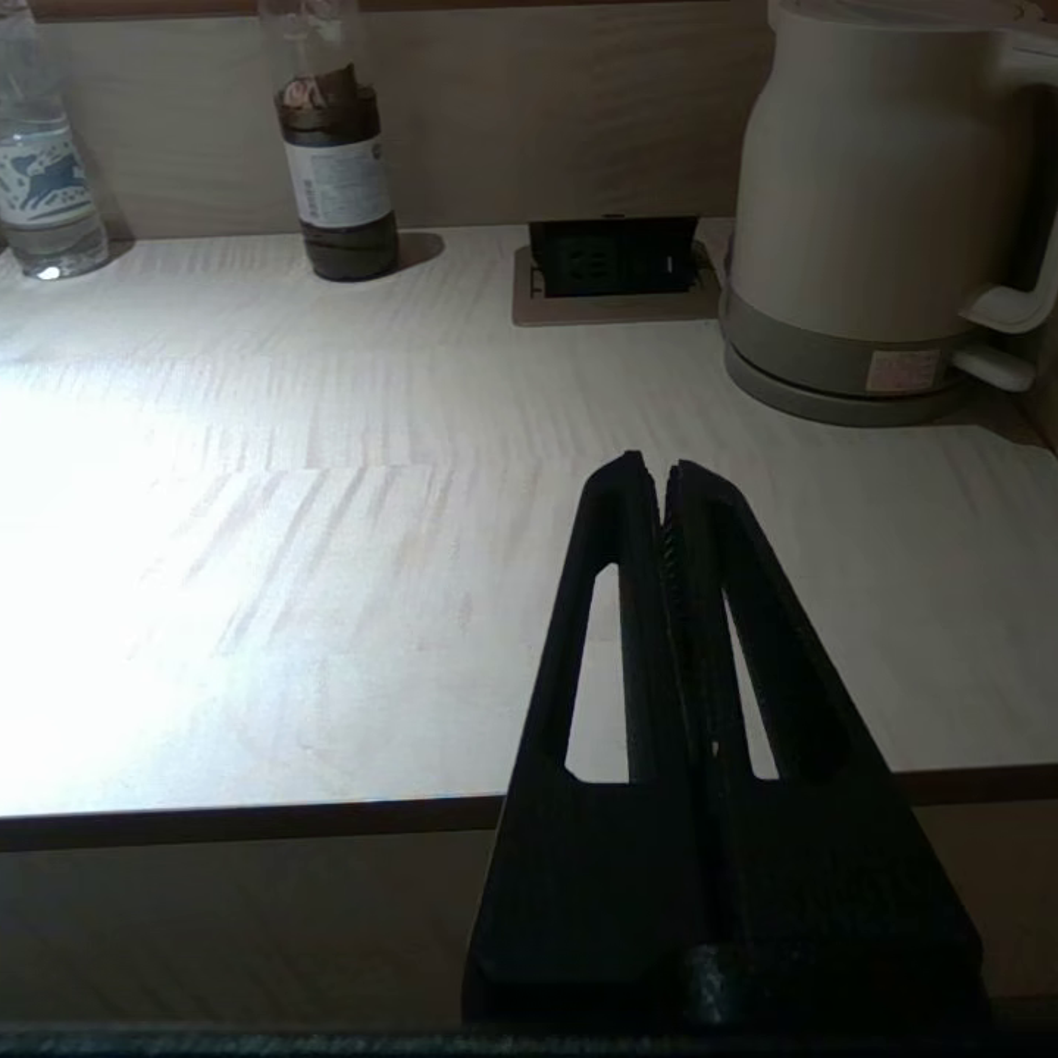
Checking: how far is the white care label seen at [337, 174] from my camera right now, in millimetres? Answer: 608 mm
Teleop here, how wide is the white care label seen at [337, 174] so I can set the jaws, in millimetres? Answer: 60 mm
